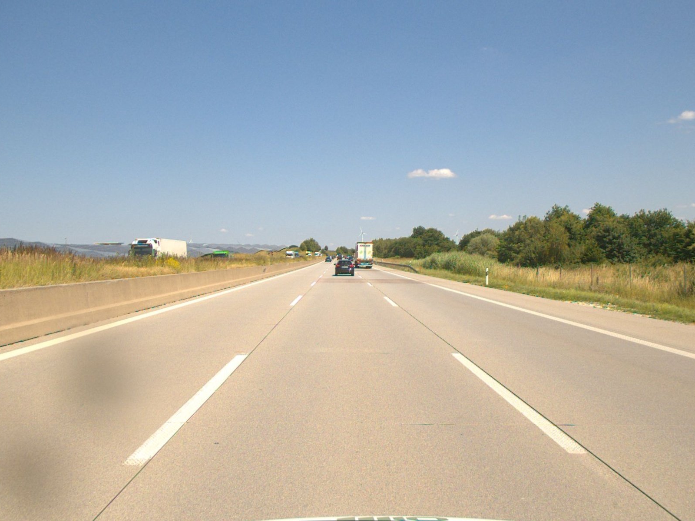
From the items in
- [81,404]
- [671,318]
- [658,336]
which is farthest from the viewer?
[671,318]

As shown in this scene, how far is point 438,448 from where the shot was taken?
5.73 metres

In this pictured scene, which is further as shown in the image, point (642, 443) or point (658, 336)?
point (658, 336)

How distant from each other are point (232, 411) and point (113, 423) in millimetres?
1150

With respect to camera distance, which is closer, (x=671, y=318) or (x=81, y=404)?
(x=81, y=404)

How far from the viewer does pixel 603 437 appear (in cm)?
614

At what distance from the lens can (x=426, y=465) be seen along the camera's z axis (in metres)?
5.34

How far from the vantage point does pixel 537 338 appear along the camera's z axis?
1384 centimetres

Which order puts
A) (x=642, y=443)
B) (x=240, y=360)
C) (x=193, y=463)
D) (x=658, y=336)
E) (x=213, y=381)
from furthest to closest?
(x=658, y=336)
(x=240, y=360)
(x=213, y=381)
(x=642, y=443)
(x=193, y=463)

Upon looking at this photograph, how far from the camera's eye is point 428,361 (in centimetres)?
1065

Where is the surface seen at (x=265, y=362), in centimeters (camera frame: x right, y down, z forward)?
(-122, 145, 1047)

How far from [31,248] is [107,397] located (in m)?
8.38

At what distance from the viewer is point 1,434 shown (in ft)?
20.0

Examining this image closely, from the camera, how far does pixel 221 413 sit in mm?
6980

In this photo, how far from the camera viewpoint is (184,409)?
715 centimetres

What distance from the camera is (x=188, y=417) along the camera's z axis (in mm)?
6757

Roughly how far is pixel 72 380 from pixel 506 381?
17.9ft

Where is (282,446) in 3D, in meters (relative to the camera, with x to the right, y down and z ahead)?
(-0.53, 1.46, 5.79)

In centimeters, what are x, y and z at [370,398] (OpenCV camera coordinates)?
(26, 145, 771)

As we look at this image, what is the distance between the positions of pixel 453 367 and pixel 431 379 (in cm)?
112

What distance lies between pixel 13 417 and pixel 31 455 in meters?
1.44

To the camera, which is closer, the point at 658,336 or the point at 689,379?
the point at 689,379

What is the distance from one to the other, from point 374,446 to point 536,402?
2575 millimetres
